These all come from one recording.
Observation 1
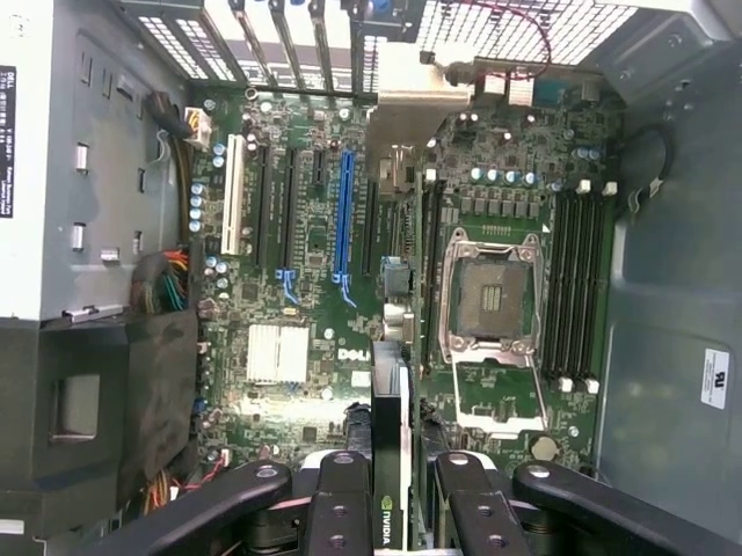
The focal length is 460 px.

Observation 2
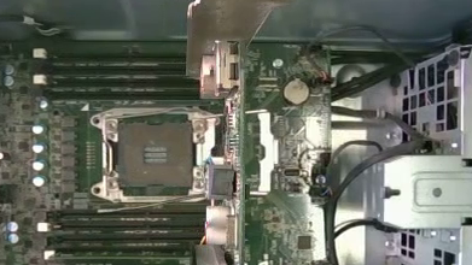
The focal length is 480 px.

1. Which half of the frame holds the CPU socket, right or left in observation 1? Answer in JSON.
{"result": "right"}
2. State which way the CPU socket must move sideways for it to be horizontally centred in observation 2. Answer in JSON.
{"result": "right"}
